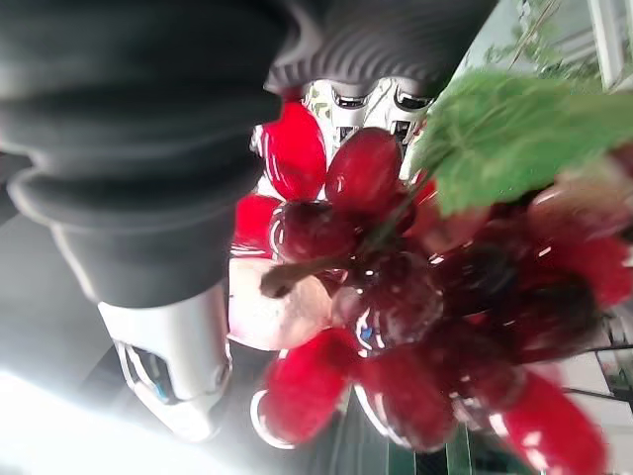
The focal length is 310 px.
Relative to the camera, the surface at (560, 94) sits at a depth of 13.1 centimetres.
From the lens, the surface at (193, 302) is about 7.3 centimetres away.
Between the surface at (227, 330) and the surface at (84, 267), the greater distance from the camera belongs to the surface at (227, 330).
